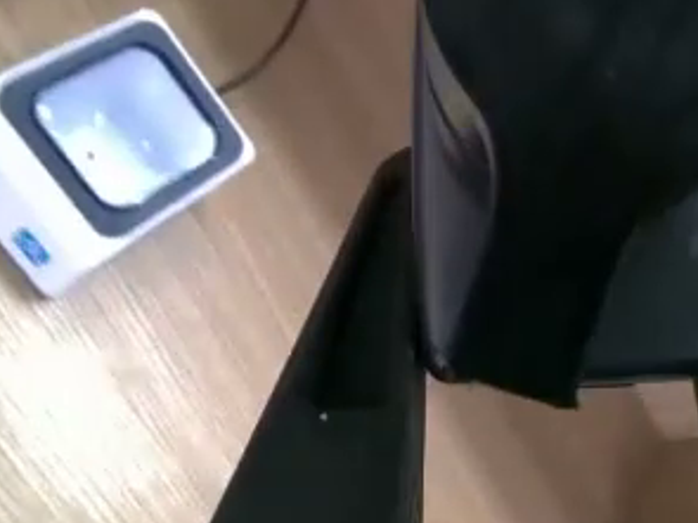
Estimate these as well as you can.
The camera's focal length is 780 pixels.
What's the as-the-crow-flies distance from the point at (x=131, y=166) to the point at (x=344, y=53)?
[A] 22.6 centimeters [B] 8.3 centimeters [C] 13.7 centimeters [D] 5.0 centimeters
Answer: A
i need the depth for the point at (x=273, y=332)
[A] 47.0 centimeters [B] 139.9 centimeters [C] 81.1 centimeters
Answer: A
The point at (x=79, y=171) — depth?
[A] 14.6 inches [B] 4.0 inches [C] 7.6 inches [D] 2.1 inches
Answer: A
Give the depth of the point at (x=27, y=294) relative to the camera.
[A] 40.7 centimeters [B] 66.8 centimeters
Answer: A
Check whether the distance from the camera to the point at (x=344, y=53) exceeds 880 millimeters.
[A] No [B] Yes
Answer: A
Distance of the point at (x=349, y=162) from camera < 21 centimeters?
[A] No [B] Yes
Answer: A
